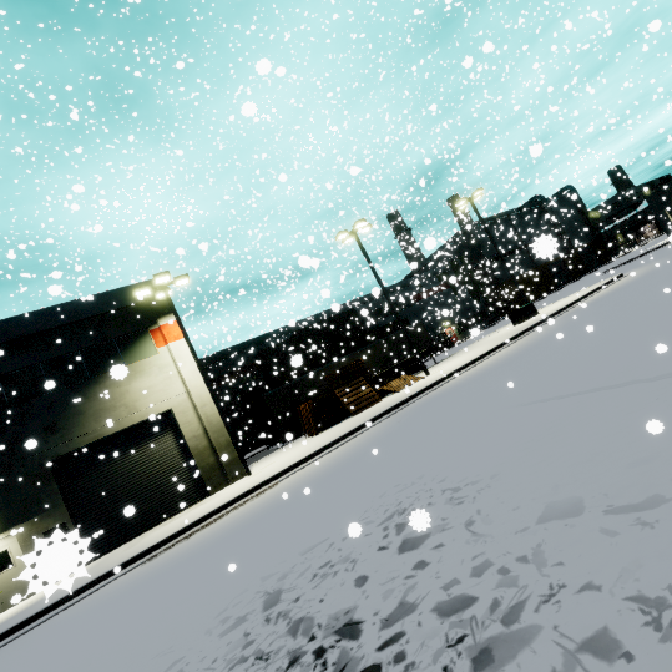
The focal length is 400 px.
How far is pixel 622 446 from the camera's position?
4.03 m

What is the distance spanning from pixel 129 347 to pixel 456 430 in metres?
17.2

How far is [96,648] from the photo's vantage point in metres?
6.57

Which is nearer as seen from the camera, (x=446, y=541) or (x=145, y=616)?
(x=446, y=541)

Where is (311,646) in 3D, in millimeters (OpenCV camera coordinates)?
(-208, 2734, 3544)

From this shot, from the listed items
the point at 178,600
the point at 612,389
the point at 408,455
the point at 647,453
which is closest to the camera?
the point at 647,453

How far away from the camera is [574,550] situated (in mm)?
2941

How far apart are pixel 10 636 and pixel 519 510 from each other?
13697 mm

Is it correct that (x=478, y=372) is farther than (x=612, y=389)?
Yes

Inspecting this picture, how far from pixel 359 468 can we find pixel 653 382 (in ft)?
20.6

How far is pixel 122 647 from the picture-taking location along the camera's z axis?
599 cm

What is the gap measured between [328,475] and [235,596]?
5134mm

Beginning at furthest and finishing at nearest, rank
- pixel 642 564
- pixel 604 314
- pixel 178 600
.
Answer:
pixel 604 314
pixel 178 600
pixel 642 564

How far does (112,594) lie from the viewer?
9940 mm

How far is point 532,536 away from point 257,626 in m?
3.11

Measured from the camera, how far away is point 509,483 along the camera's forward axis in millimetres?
4608

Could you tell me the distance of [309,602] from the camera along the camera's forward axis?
14.2ft

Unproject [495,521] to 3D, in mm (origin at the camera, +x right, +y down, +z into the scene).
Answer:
(1620, 1877, 3940)

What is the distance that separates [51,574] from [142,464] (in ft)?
65.8

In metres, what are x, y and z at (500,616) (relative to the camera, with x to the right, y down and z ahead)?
(1.14, 1.94, 2.70)

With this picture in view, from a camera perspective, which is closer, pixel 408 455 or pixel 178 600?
pixel 178 600

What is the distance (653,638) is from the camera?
1.98 m

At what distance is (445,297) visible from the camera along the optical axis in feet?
185
